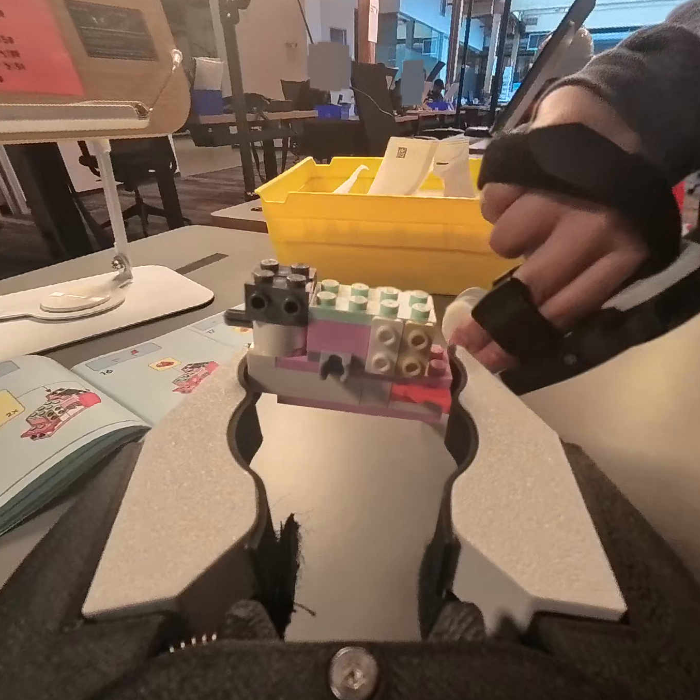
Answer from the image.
Prompt: Is the white-based stand at (x=66, y=303) further away from the camera than the grey table at (x=614, y=432)? Reply YES or NO.
Response: YES

Prompt: Is the yellow bin at (x=373, y=228) further away from the camera than the open instruction booklet at (x=24, y=427)? Reply YES or NO.
Response: YES

Prompt: Is the small brick model at (x=346, y=340) further away from the camera than pixel (x=349, y=430)? Reply YES or NO.
Response: NO

Prompt: Is pixel (x=518, y=111) further away from the camera than pixel (x=87, y=685)? Reply YES or NO.
Response: YES

Prompt: Is pixel (x=3, y=180) further away from the camera than pixel (x=100, y=451)? Reply YES or NO.
Response: YES

Prompt: Is pixel (x=57, y=18) further away from the camera than pixel (x=380, y=82)? Reply YES or NO.
Response: NO

